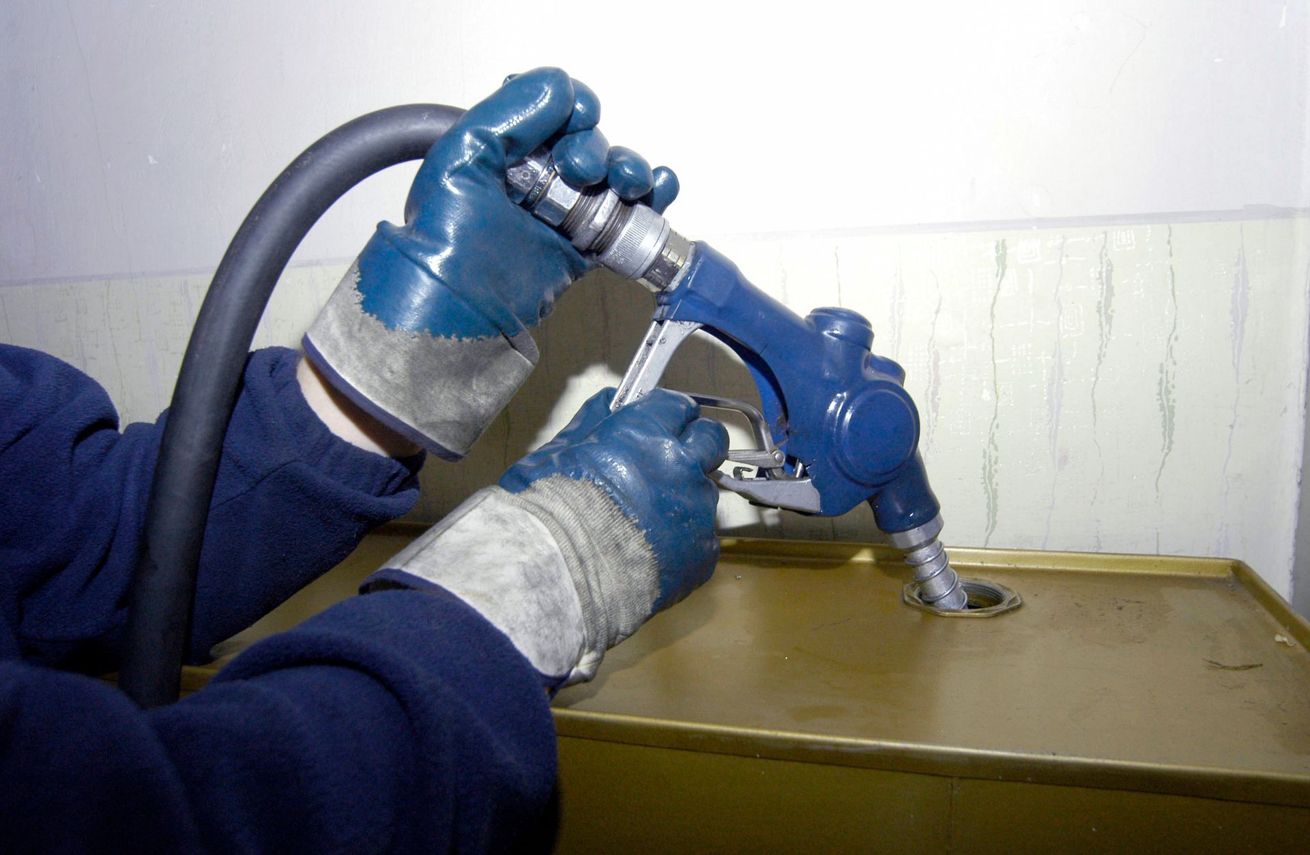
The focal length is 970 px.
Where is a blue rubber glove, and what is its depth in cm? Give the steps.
Location: (469, 267)
Opposite edges: (375, 417), (585, 87)
Size in the image = √((585 - 375)² + (417 - 87)²) = 391 px
Actual size ≈ 23.5 cm
Distance from the camera = focal length · actual size / size in the image = 970 · 23.5 / 391 = 58.3 cm
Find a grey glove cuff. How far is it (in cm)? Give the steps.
Location: (544, 570)
Opposite edges: (426, 533), (651, 604)
Size in the image = √((651 - 426)² + (604 - 533)²) = 236 px
Actual size ≈ 12.7 cm
Distance from the camera = focal length · actual size / size in the image = 970 · 12.7 / 236 = 52.2 cm
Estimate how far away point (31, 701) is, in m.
0.357
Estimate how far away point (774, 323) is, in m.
0.653
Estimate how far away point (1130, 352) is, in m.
0.771
